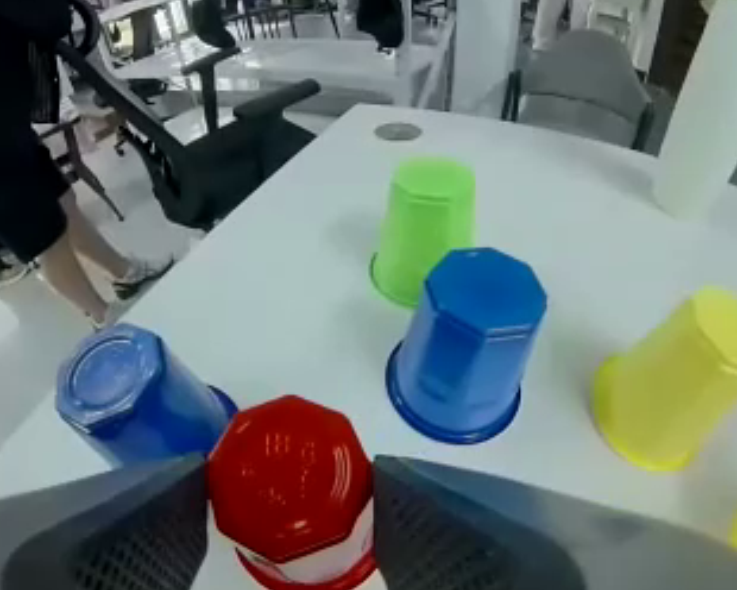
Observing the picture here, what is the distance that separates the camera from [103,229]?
159.6 cm

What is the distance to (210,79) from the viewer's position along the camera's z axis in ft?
3.729

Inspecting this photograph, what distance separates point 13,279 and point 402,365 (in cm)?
219.2

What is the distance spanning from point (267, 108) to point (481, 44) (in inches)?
38.90

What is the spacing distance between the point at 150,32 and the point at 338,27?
7.695 ft

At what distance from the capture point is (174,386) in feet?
0.394

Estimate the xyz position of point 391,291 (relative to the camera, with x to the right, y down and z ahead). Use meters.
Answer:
(0.015, -0.002, 0.239)

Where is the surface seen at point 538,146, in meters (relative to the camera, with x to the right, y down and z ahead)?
(0.208, -0.174, 0.407)

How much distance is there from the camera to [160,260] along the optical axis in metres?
1.392

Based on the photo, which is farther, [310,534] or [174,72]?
[174,72]

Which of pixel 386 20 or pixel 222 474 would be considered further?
pixel 386 20

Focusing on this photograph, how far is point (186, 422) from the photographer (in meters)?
0.126

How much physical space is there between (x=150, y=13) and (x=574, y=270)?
118.15 inches

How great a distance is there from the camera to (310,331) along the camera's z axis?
22.3cm

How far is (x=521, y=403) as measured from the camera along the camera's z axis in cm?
19.2

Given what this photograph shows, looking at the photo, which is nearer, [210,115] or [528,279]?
[528,279]

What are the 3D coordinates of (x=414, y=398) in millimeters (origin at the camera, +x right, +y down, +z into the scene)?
(24, 51, 176)

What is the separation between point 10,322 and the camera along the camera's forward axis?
1.149 metres

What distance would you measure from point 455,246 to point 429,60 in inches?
56.62

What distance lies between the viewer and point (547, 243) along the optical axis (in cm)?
28.4

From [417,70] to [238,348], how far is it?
1360 millimetres

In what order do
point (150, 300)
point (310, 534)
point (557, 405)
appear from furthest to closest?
point (150, 300), point (557, 405), point (310, 534)

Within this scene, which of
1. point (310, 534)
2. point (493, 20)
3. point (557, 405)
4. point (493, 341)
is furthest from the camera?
point (493, 20)
